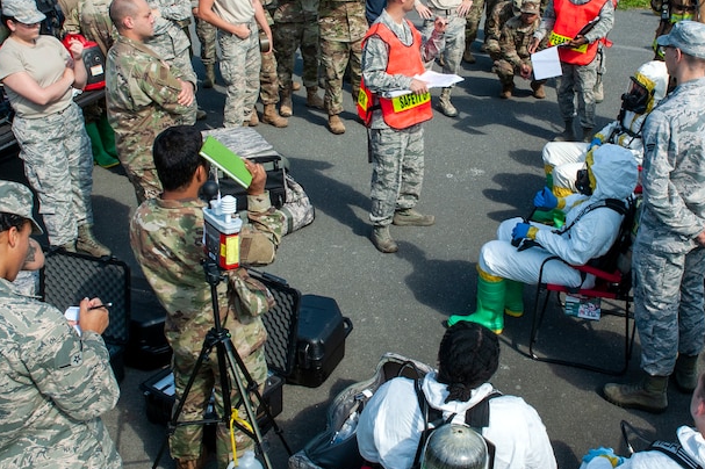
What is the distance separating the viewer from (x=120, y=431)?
472 centimetres

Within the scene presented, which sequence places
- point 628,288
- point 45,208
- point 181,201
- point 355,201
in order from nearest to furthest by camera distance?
point 181,201 → point 628,288 → point 45,208 → point 355,201

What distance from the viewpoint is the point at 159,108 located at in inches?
233

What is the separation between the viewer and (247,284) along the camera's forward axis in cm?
359

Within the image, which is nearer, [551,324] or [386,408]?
[386,408]

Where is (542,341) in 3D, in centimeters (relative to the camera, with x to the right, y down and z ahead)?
(130, 73, 529)

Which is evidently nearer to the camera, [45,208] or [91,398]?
[91,398]

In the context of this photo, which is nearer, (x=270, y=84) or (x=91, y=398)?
(x=91, y=398)

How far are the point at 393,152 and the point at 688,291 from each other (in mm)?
2570

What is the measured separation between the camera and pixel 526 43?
9433 millimetres

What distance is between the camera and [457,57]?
31.0ft

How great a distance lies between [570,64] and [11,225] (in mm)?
6043

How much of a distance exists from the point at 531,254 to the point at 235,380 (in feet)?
7.41

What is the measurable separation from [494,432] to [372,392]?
4.24ft

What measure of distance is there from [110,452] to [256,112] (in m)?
6.56

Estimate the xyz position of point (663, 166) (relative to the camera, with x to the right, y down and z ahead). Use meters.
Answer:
(1.73, -0.37, 4.19)

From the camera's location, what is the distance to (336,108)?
887 cm

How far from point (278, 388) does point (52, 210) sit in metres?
2.69

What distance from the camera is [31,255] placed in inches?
149

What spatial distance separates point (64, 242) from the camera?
247 inches

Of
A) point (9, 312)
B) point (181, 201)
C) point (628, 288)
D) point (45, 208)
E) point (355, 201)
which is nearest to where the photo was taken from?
point (9, 312)

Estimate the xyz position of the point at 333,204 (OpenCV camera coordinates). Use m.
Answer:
(-0.16, -0.28, 7.28)

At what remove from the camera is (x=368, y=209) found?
7.17 m
